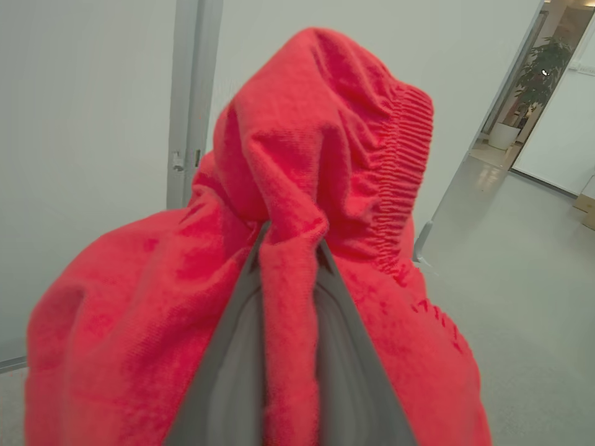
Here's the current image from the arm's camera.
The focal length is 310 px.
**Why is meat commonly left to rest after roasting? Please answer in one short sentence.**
Resting helps the meat retain its juices when it is carved.

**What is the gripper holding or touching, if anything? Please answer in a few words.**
A red cloth item.

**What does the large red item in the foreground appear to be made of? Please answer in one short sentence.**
It appears to be made of soft fabric.

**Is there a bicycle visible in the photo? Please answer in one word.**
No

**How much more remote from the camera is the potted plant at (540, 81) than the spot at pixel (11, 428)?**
356.4 cm

